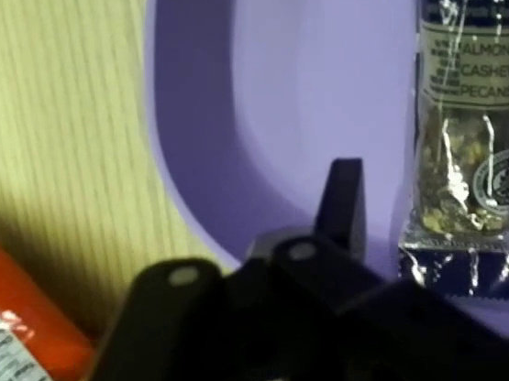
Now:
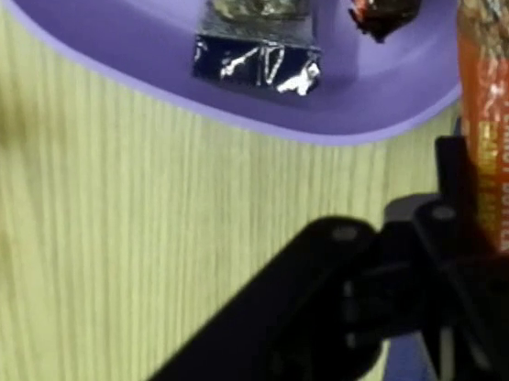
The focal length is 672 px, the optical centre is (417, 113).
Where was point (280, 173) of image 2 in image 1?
hidden
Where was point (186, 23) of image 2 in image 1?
[378, 231]
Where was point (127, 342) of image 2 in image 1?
out of view
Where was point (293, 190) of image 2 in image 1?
out of view
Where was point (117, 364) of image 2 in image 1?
out of view
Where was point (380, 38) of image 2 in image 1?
out of view
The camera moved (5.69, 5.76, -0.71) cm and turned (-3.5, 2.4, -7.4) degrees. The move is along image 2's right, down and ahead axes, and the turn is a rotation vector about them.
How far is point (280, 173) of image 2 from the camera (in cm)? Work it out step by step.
Same point in image 1: hidden, so can't triangulate
Depth ≈ 26.5 cm
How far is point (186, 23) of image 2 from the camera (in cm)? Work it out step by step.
Same point in image 1: (378, 231)
Lens distortion: small
Without the rotation = (378, 231) rotated by (3.5, -2.4, 7.4) degrees = (338, 182)
Shift in y = 182 − 23 = 159 px
Pixels from centre = 182 − 113 = 69 px
Depth = (focal length × move down − pixels from centre × move ahead) / shift = (672 × 5.76 − 69 × (-0.71)) / 159 = (3870.72 − (-48.99)) / 159 = 3919.71 / 159 = 24.7 cm
